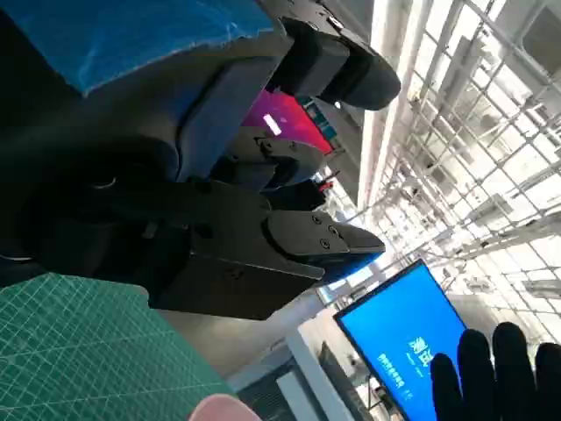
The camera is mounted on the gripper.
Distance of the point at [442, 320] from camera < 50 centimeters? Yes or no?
no
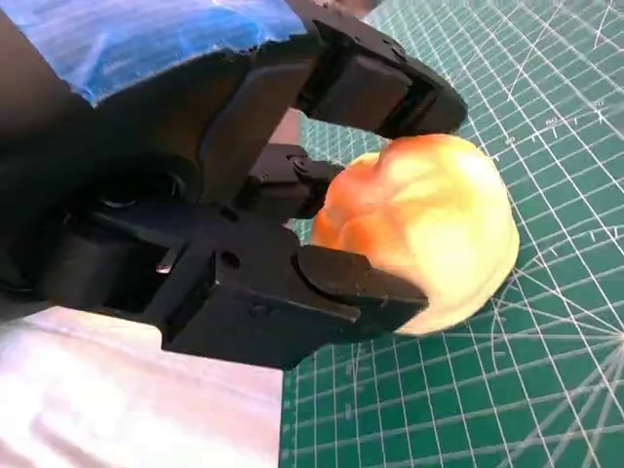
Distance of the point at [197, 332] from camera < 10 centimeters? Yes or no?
yes
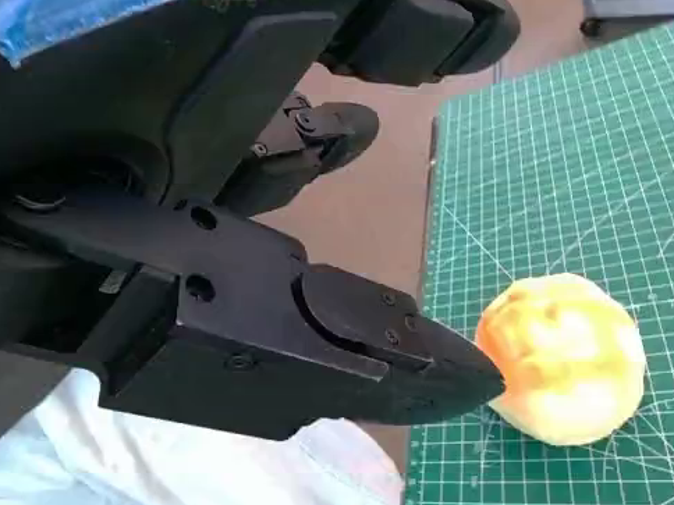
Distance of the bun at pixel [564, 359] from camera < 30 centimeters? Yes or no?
yes
